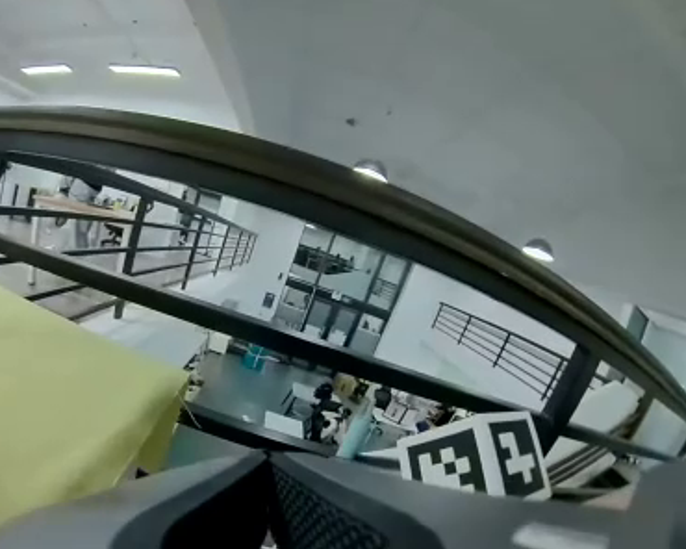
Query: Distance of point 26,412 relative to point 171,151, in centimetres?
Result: Around 32.3 cm.
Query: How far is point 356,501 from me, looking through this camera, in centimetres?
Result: Around 6.4 cm.
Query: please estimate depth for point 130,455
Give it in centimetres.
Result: Around 12.2 cm.
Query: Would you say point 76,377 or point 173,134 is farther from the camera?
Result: Point 173,134.
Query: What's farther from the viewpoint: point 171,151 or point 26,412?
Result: Point 171,151.
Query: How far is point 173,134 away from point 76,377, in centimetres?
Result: Around 30.2 cm.
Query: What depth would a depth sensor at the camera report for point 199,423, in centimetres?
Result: Around 35.8 cm.
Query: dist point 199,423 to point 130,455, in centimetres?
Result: Around 27.7 cm.
